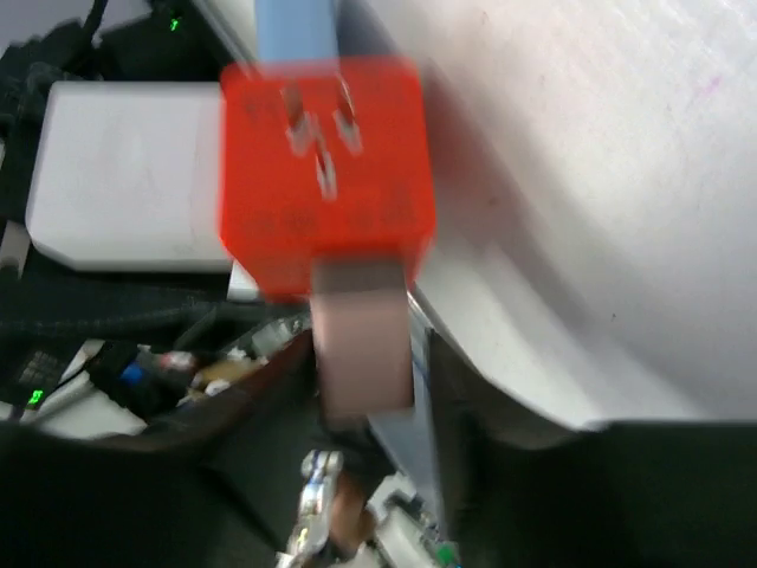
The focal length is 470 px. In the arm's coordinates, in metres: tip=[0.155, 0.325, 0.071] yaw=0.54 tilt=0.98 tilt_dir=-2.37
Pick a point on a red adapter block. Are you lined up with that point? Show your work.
Red adapter block: at (327, 168)
Going straight down, the gripper lands at: (507, 253)
Error right in the picture ≈ -0.034 m
Error up in the picture ≈ 0.042 m
Picture right, in the arm's axes = (cos(yaw), sin(yaw)) = (cos(0.54), sin(0.54)) = (0.858, 0.514)
Picture up, in the arm's axes = (-sin(yaw), cos(yaw)) = (-0.514, 0.858)
Move = error right × picture right + error up × picture up = -0.034 × (0.858, 0.514) + 0.042 × (-0.514, 0.858) = (-0.051, 0.019) m
New position = tip + move = (0.155, 0.325) + (-0.051, 0.019) = (0.104, 0.344) m
Length of the move = √((-0.051)² + 0.019²) = 0.054 m
Lined up (within 0.02 m)? 0.054 ≥ 0.02, so no
